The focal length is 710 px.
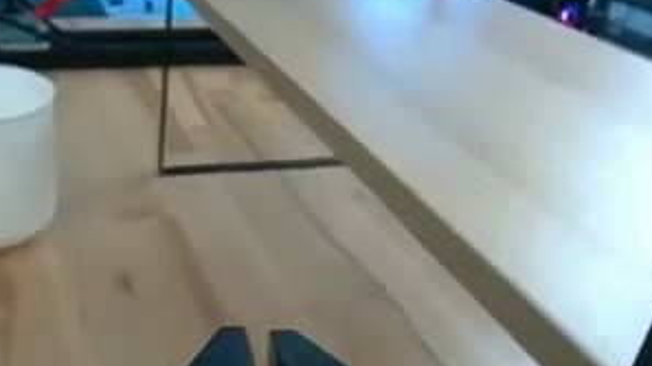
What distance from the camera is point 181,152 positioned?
0.561 m

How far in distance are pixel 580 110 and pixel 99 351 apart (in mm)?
243

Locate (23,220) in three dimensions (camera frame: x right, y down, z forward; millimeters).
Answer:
(-178, 21, 397)

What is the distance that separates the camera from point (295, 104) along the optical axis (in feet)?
0.957

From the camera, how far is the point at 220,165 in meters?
0.548

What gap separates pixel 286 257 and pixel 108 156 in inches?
7.04

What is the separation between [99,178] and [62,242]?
9.0cm

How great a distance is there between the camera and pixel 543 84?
331 millimetres

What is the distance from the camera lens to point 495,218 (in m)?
0.210

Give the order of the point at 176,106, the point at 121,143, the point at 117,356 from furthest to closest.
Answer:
the point at 176,106
the point at 121,143
the point at 117,356

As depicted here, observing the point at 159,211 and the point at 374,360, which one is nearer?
the point at 374,360

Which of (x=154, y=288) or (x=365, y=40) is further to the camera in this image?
(x=154, y=288)

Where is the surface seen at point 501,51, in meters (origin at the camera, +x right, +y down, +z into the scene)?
(0.083, -0.063, 0.371)

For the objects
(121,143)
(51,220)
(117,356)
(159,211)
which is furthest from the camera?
(121,143)

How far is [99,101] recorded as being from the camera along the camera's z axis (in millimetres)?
632

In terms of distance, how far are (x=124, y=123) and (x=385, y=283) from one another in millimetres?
281

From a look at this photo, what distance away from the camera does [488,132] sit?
10.63 inches

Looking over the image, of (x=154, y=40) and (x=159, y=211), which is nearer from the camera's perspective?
(x=159, y=211)

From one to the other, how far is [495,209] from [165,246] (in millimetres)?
267

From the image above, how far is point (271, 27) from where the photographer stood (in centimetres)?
36.0

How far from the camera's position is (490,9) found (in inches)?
17.86

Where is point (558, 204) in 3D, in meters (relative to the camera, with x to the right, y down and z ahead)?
(0.067, 0.007, 0.223)

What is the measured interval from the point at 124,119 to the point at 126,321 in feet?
0.915
